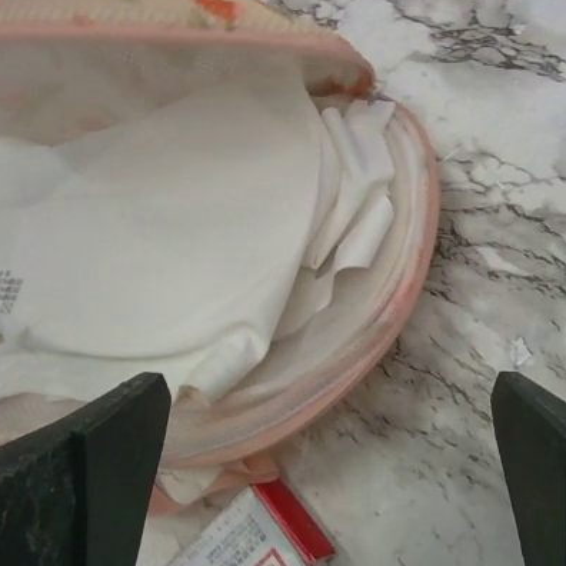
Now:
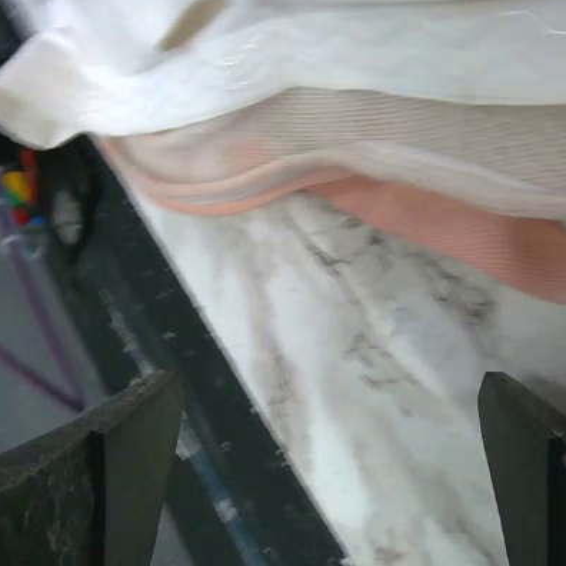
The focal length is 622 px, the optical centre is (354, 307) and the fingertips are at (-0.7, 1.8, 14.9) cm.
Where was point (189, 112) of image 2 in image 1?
out of view
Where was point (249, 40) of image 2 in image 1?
[6, 363]
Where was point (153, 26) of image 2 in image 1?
out of view
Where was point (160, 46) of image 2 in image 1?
out of view
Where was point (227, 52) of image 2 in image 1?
out of view
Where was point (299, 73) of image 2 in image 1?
[30, 386]
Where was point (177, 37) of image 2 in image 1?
out of view
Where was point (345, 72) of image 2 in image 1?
[57, 385]
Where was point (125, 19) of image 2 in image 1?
out of view
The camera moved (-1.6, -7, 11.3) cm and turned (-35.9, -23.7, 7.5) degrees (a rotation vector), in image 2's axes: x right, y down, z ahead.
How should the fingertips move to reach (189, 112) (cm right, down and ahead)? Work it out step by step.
In image 1: out of view, so can't triangulate
Depth by eye ≈ 16.8 cm
Right of the camera = (x − centre x) × depth / focal length = (189 − 354) × 16.8 / 622 = -4.5 cm
Down from the camera = (y − centre y) × depth / focal length = (112 − 307) × 16.8 / 622 = -5.3 cm
From the fingertips = (right, down, depth) − fingertips = (-4.5, -5.3, 16.8) − (-0.7, 1.8, 14.9) = (-3.8, -7.1, 1.9) cm
Between the fingers? no
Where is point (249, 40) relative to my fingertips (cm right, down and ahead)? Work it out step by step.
In image 1: (6, 363)
Lens distortion: too large to triangulate
Depth by eye ≈ 14.4 cm
Right of the camera = (x − centre x) × depth / focal length = (249 − 354) × 14.4 / 622 = -2.4 cm
Down from the camera = (y − centre y) × depth / focal length = (40 − 307) × 14.4 / 622 = -6.2 cm
From the fingertips = (right, down, depth) − fingertips = (-2.4, -6.2, 14.4) − (-0.7, 1.8, 14.9) = (-1.7, -8.0, -0.5) cm
Between the fingers? no
